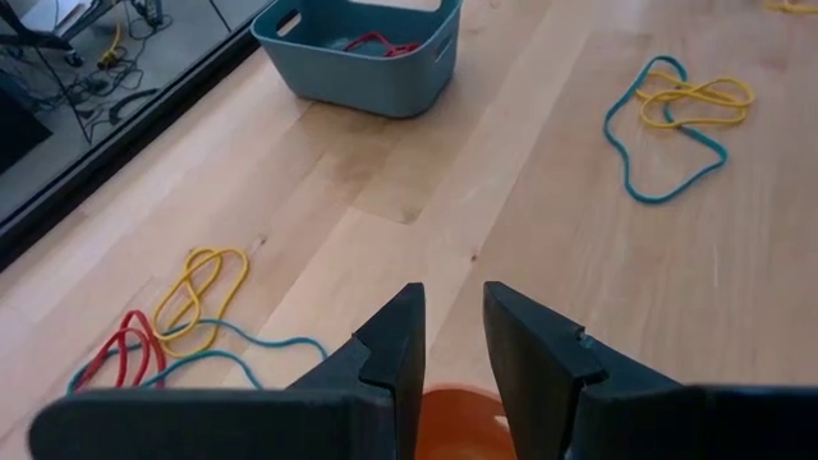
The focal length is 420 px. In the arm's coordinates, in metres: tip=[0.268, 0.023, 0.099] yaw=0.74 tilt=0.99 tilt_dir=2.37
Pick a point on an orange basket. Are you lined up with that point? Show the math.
Orange basket: at (464, 428)
Where the gripper would land, going straight down: (455, 411)
Error right in the image ≈ 0.003 m
Error up in the image ≈ -0.012 m
Image right, in the arm's axes = (cos(yaw), sin(yaw)) = (cos(0.74), sin(0.74)) = (0.738, 0.674)
Image up, in the arm's axes = (-sin(yaw), cos(yaw)) = (-0.674, 0.738)
Move = error right * image right + error up * image up = 0.003 * (0.738, 0.674) + (-0.012) * (-0.674, 0.738) = (0.010, -0.007) m
Goal = tip + move = (0.268, 0.023) + (0.010, -0.007) = (0.278, 0.016) m
Distance to move = sqrt(0.010^2 + (-0.007)^2) = 0.012 m
Lined up (within 0.02 m)? 0.012 < 0.02, so yes
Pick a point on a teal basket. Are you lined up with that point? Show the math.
Teal basket: at (304, 30)
Where the gripper would land, going straight down: (455, 411)
Error right in the image ≈ -0.116 m
Error up in the image ≈ 0.317 m
Image right, in the arm's axes = (cos(yaw), sin(yaw)) = (cos(0.74), sin(0.74)) = (0.738, 0.674)
Image up, in the arm's axes = (-sin(yaw), cos(yaw)) = (-0.674, 0.738)
Move = error right * image right + error up * image up = -0.116 * (0.738, 0.674) + 0.317 * (-0.674, 0.738) = (-0.299, 0.156) m
Goal = tip + move = (0.268, 0.023) + (-0.299, 0.156) = (-0.031, 0.179) m
Distance to move = sqrt((-0.299)^2 + 0.156^2) = 0.337 m
Lined up (within 0.02 m)? 0.337 >= 0.02, so no
